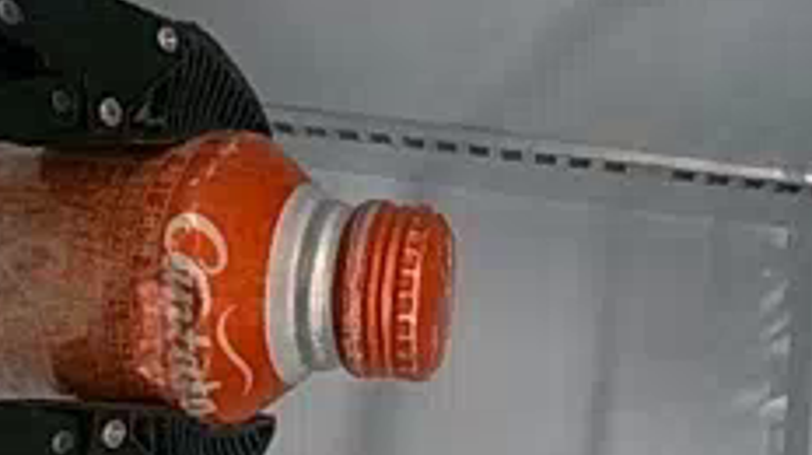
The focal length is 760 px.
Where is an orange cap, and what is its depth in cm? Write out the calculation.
Pixel: (400, 288)
Edges: (386, 375), (399, 204)
Apparent size = √((399 - 386)² + (375 - 204)²) = 171 px
Real size ≈ 3.7 cm
Distance from the camera = focal length × real size / apparent size = 760 × 3.7 / 171 = 16.4 cm
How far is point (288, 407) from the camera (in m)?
0.318
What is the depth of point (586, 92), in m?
0.273
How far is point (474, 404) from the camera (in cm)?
31.7
